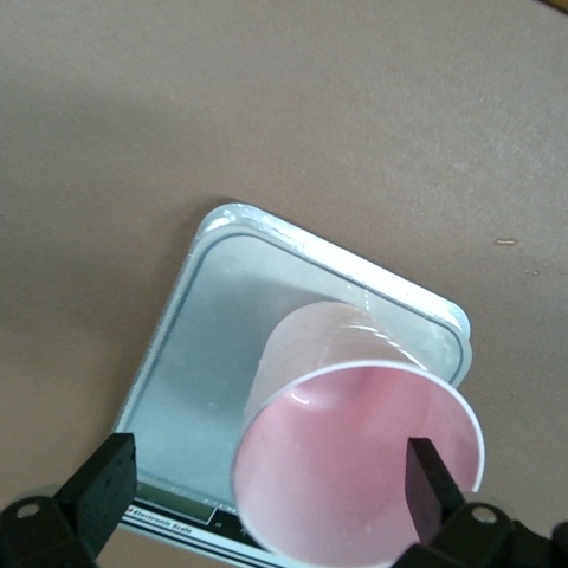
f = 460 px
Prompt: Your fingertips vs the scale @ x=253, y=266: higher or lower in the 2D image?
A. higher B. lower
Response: B

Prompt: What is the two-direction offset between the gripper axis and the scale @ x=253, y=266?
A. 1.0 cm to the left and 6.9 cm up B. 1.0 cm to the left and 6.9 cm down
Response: A

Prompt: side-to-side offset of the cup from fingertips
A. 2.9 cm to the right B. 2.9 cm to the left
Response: A

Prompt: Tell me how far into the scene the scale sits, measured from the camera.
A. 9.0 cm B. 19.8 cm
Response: B

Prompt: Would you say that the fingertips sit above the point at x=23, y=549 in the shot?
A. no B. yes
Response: B

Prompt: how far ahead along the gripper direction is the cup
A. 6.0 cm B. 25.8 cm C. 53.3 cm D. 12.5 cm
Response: A

